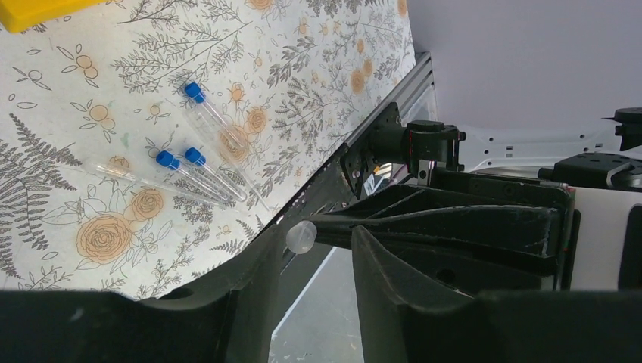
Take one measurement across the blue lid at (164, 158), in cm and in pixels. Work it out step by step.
True size ≈ 2.0 cm
Opposite edges: (157, 155), (179, 165)
Size in pixels = √((179 − 157)² + (165 − 155)²) = 24 px
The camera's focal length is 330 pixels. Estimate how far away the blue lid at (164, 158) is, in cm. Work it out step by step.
Distance = focal length × true size ÷ size in pixels = 330 × 2.0 ÷ 24 = 27.5 cm
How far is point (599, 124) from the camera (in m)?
0.424
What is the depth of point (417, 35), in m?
0.725
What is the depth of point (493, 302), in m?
0.035
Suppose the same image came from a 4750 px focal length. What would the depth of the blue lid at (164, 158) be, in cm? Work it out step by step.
Distance = focal length × true size ÷ size in pixels = 4750 × 2.0 ÷ 24 = 395.8 cm
